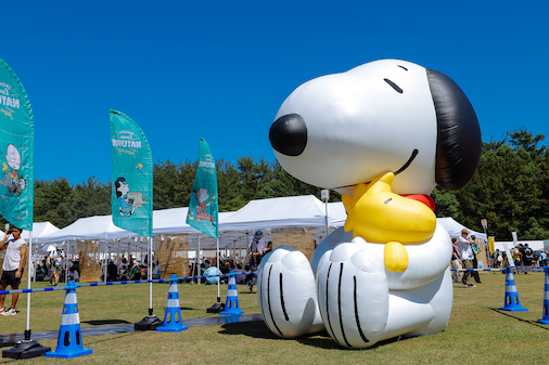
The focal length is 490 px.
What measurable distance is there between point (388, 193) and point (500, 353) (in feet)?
7.19

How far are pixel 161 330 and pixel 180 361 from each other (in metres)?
2.49

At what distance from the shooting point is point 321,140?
6.23 m

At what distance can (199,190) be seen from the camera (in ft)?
36.3

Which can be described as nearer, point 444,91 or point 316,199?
point 444,91

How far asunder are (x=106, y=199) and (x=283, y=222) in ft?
161

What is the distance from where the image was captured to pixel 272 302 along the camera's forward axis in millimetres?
6456

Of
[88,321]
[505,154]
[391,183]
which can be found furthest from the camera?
[505,154]

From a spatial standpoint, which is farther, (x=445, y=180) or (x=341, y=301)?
(x=445, y=180)

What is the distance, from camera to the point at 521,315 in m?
9.16

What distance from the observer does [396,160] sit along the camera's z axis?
6516 mm

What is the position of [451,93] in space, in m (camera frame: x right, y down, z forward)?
(2.45, -1.23, 6.83)

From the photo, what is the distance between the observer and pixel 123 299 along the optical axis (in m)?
14.5

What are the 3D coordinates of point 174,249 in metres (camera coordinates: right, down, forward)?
(-4.63, 3.09, 22.64)

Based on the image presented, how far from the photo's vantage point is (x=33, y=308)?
11865mm

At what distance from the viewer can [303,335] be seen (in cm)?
677

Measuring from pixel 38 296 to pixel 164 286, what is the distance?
5.22 meters

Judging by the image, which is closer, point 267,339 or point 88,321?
point 267,339

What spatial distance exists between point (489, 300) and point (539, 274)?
1462cm

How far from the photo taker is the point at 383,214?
6.09 meters

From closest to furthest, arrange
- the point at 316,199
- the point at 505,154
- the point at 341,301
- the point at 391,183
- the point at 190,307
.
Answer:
the point at 341,301 → the point at 391,183 → the point at 190,307 → the point at 316,199 → the point at 505,154

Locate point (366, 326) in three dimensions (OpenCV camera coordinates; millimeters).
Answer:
(1029, 1622, 5637)

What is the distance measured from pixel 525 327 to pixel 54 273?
19.7m
